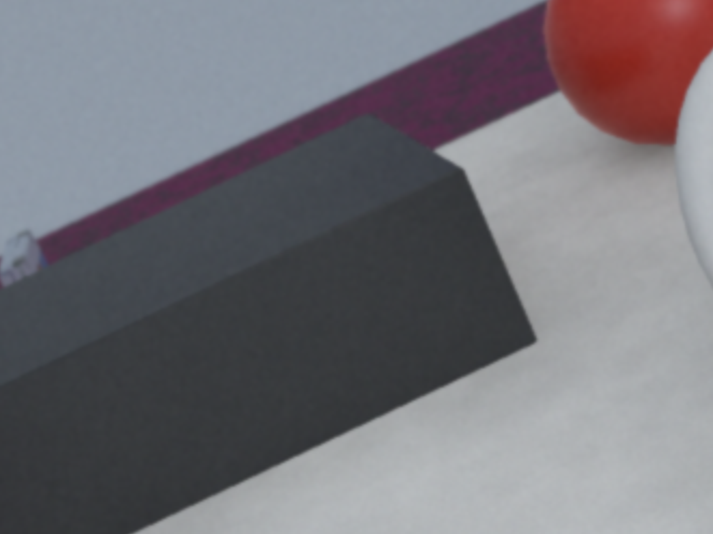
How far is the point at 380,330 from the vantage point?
0.465m

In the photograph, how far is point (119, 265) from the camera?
0.525 metres

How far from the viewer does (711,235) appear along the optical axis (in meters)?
0.311

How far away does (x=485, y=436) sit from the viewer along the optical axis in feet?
1.407

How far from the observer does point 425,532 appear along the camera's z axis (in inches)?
15.40

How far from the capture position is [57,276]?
1.804 ft

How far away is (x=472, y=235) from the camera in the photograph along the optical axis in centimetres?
46.4

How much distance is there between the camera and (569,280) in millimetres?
511

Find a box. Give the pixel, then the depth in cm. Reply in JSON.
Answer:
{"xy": [130, 384], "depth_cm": 45.5}

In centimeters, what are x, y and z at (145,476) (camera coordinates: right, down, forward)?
(-5.7, 5.7, 46.1)

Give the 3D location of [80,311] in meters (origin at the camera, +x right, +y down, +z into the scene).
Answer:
(-0.079, 0.013, 0.490)
